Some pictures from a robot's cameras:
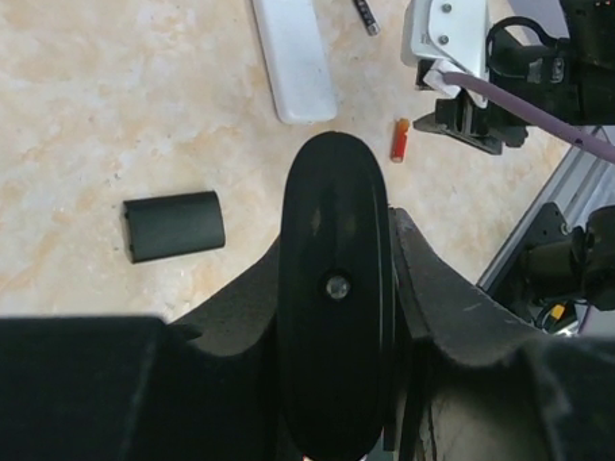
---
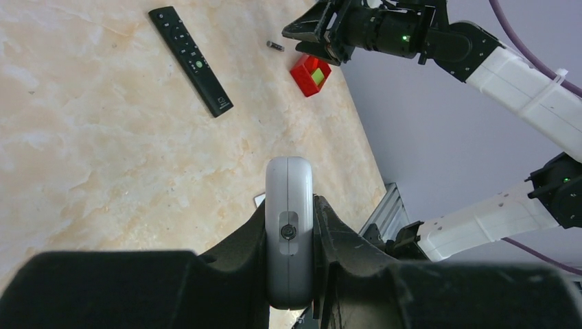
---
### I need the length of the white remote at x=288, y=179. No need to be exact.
Somewhere around 5 cm.

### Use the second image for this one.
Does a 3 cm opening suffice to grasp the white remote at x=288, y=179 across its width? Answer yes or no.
yes

